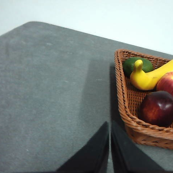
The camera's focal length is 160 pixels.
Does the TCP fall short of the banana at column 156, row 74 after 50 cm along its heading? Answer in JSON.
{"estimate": false}
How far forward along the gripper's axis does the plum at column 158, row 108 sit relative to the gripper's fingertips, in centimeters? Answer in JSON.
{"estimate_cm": 13.3}
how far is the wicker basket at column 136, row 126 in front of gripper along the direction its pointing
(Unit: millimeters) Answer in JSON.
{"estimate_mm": 79}
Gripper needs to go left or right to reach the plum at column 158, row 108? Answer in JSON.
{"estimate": "right"}
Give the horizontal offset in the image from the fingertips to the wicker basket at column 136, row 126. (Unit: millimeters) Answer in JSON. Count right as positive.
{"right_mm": 34}
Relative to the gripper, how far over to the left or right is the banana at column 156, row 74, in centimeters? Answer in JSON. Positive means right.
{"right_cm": 10.7}
